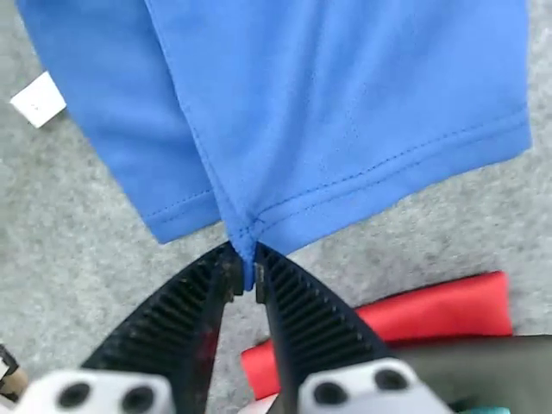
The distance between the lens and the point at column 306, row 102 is 148 mm.
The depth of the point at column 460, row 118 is 155 mm.
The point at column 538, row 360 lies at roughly 191 mm from the camera.
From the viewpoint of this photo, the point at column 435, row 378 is 187 mm away.
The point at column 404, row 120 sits 155 mm from the camera.
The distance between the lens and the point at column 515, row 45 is 145 mm.
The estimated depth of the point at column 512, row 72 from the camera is 148 mm.
